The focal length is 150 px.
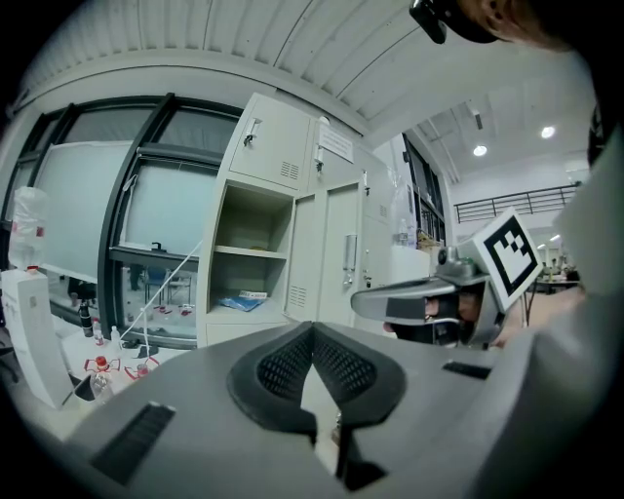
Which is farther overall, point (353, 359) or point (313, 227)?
point (313, 227)

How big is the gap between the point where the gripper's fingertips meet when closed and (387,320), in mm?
69

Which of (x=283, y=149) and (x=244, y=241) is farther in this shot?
(x=244, y=241)

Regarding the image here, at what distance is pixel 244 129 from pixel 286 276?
571 mm

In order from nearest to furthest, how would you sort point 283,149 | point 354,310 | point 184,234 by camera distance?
point 354,310, point 283,149, point 184,234

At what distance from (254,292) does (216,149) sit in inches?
52.96

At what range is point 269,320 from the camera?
0.455 m

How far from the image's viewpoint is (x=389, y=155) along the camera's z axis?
1.811 m

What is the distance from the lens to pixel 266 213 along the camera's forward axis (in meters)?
0.831

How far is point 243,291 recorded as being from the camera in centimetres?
62.5

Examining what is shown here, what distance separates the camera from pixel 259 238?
2.763ft

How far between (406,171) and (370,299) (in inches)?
109.20

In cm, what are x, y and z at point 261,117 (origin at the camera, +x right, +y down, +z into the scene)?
(-20.5, -54.3, 46.4)

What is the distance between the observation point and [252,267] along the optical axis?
82.1 cm

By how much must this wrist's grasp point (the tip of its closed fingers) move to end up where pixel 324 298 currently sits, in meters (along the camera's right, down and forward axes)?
(0.026, 0.084, 0.292)

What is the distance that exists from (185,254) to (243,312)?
860 millimetres

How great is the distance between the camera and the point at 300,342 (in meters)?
0.085

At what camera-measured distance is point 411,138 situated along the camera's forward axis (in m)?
3.042

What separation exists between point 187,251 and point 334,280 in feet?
3.665

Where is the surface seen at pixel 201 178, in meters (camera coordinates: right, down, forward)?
(-0.899, -0.580, 0.964)

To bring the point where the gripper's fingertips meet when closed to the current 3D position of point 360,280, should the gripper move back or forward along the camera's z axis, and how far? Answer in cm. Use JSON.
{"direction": "forward", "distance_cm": 23.7}

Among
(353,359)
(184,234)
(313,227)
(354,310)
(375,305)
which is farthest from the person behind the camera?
(184,234)

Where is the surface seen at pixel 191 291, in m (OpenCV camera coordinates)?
(-1.044, 0.366, 1.044)

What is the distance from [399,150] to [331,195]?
262.3cm

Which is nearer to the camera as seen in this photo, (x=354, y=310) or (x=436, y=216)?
(x=354, y=310)

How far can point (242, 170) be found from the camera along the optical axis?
43.1 centimetres

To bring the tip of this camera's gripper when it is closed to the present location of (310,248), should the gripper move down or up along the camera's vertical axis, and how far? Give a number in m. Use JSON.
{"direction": "up", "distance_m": 0.059}
